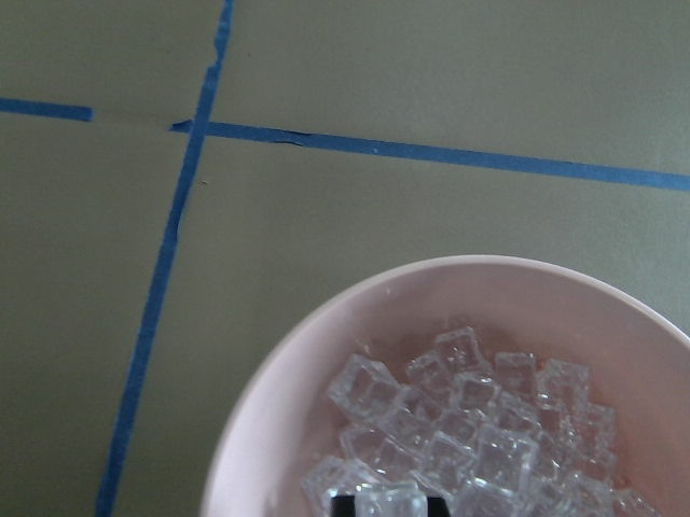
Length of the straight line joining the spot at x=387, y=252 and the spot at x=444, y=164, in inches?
2.7

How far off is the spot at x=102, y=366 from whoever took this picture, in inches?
11.1

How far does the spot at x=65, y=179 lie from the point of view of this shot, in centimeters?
31.5

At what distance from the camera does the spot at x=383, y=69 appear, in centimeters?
32.9

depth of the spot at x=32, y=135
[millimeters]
324

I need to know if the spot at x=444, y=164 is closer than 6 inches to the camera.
no

